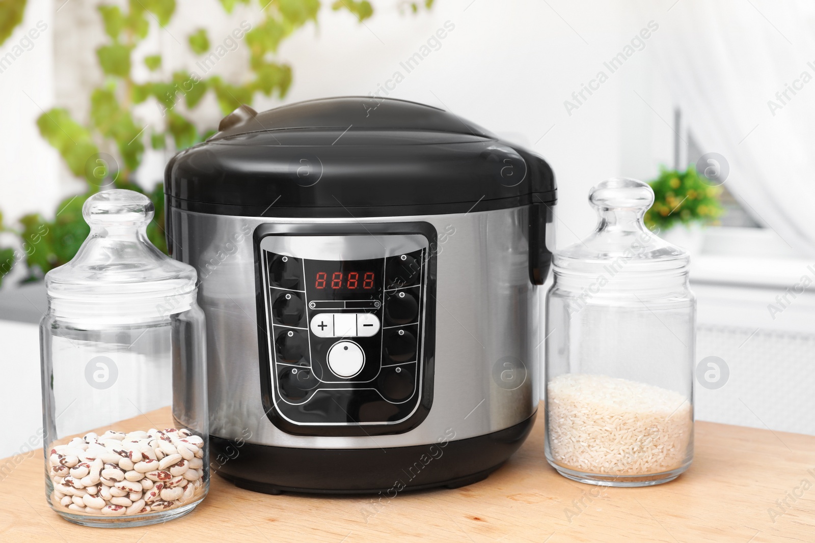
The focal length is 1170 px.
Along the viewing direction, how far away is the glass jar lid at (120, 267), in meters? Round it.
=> 0.78
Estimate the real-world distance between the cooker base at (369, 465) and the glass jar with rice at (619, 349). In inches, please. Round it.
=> 8
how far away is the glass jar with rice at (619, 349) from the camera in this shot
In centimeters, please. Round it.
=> 85
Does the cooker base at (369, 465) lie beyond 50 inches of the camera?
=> nope
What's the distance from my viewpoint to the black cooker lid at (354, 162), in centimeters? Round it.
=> 78
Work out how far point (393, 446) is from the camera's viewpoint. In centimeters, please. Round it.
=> 81
